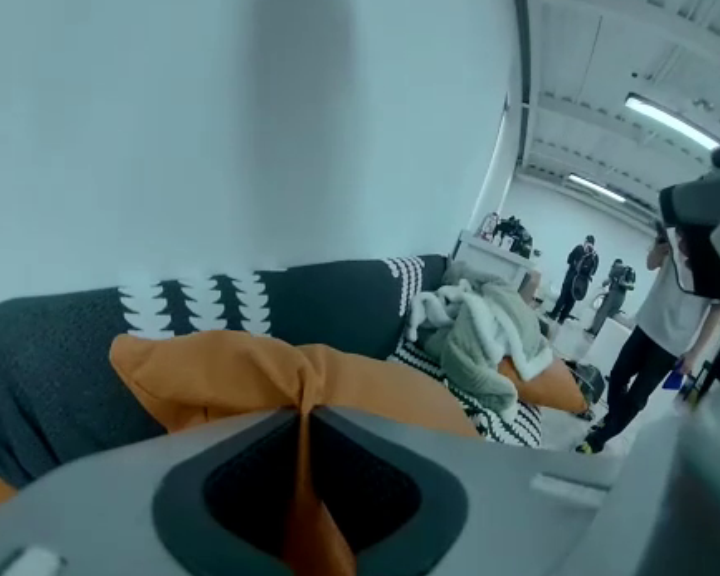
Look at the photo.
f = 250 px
How far does the surface at <495, 331> lie from the point of view of this shot?
75.5 centimetres

the depth at the surface at <121, 183>?
15.8 centimetres

How far does the surface at <518, 369> lie from the point of view of this shot?
69.4 centimetres

Which one's nearer, the surface at <410, 271> or the surface at <493, 83>?
The surface at <410, 271>

What's the z-distance of the surface at <387, 160> from the camera?
54.7 centimetres

what depth is the surface at <505, 324> at
75.3 centimetres

The surface at <505, 324> is how far from the surface at <410, 271>?
33.9 centimetres

